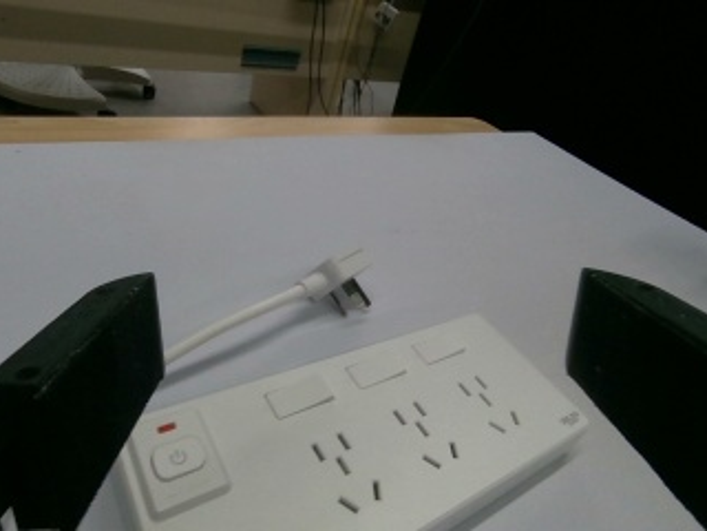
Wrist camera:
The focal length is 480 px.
[request] Let me know the depth of the plug at [345, 275].
[reply] 27.8 centimetres
[request] Find the distance between the strip at [365, 425] and the camera.
[reply] 20.7 centimetres
[request] What's the camera depth reading for the spot at [118, 140]?
[reply] 42.4 centimetres
[request] How far is the spot at [568, 392] from me, looking through this camera?
[reply] 30.0 centimetres
[request] In this image, is the spot at [473, 445] over 36 centimetres away from the camera?
[reply] no
[request] Which one is closer up, the spot at [270, 100] or the spot at [166, 246]?
[reply] the spot at [166, 246]
